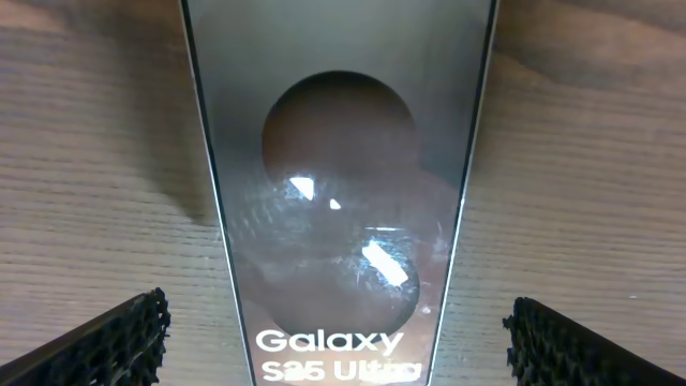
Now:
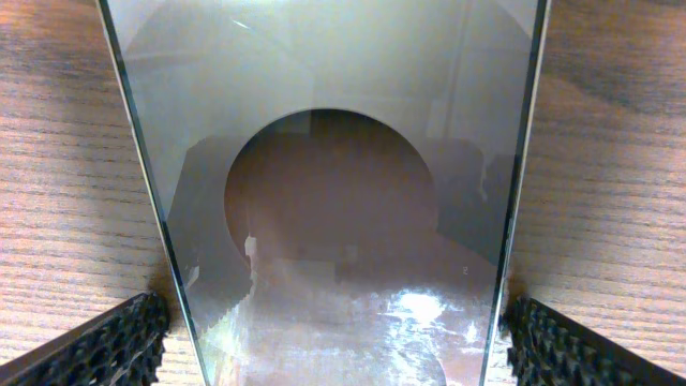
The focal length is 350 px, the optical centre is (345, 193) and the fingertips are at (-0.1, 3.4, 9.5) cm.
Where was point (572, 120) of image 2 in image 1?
[514, 86]
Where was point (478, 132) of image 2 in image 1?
[446, 87]
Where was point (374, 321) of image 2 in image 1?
[368, 234]
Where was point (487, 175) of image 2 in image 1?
[453, 122]
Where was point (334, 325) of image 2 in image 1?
[338, 238]
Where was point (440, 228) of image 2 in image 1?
[419, 163]
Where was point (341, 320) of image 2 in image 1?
[343, 234]
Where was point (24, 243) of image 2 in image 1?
[87, 176]
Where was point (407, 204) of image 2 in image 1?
[394, 146]
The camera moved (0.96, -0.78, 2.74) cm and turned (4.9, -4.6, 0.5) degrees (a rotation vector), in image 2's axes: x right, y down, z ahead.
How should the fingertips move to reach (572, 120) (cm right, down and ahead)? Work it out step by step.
Same point in image 1: (514, 86)
Lens distortion: small
Corrected for the turn = (514, 86) rotated by (-4.9, 4.6, -0.5) degrees = (545, 113)
Parallax in x = 545 - 572 = -27 px
Pixels from centre = 545 - 345 = 200 px
Depth = (focal length * move right - pixels from centre * move ahead) / parallax = (350 * 0.96 - 200 * 2.74) / (-27) = (336 - 548) / (-27) = -212 / (-27) = 7.9 cm
Right of the camera = (x - centre x) * depth / focal length = (572 - 345) * 7.9 / 350 = 5.1 cm
Down from the camera = (y - centre y) * depth / focal length = (120 - 193) * 7.9 / 350 = -1.6 cm
From the fingertips = (right, down, depth) - fingertips = (5.1, -1.6, 7.9) - (-0.1, 3.4, 9.5) = (5.2, -5.0, -1.6) cm
Is that point where the fingertips would close? no
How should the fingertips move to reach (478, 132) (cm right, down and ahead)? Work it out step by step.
Same point in image 1: (446, 87)
Lens distortion: small, but the shift is too small to rely on once the turn is undone
Estimated depth ~ 7.5 cm
Right of the camera = (x - centre x) * depth / focal length = (478 - 345) * 7.5 / 350 = 2.9 cm
Down from the camera = (y - centre y) * depth / focal length = (132 - 193) * 7.5 / 350 = -1.3 cm
From the fingertips = (right, down, depth) - fingertips = (2.9, -1.3, 7.5) - (-0.1, 3.4, 9.5) = (3.0, -4.7, -2.0) cm
Is that point where the fingertips would close? no
